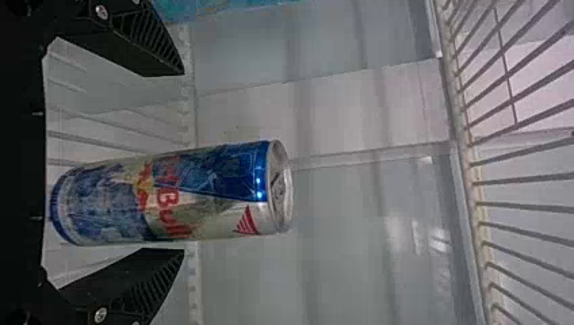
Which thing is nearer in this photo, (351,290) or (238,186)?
(238,186)

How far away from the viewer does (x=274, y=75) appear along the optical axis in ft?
1.115

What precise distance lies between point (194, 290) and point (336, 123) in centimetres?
23.1

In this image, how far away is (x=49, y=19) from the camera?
8.4 centimetres

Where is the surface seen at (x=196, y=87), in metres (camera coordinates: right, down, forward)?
(-0.114, -0.089, 0.355)

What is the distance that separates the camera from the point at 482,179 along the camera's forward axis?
0.250 metres

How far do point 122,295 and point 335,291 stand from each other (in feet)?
0.755

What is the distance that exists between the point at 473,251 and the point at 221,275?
249 mm

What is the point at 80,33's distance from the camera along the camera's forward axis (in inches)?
4.53

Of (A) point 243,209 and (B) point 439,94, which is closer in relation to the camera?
(A) point 243,209

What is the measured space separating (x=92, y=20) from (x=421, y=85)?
270 mm

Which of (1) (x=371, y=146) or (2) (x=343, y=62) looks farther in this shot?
(2) (x=343, y=62)

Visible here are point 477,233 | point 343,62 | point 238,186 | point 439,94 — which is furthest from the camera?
point 343,62

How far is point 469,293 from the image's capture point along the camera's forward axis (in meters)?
0.271

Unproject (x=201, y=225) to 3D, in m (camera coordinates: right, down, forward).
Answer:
(-0.046, 0.033, 0.150)

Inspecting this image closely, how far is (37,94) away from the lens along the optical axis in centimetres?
8.2

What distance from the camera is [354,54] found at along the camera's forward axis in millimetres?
323

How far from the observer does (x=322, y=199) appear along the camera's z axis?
310 millimetres

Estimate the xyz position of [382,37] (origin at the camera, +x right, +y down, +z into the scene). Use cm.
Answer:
(9.9, -13.5, 31.9)

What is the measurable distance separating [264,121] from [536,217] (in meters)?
0.278

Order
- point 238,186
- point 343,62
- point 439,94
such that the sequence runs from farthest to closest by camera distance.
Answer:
1. point 343,62
2. point 439,94
3. point 238,186

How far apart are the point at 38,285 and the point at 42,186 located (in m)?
0.028

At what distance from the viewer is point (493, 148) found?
10.49 inches
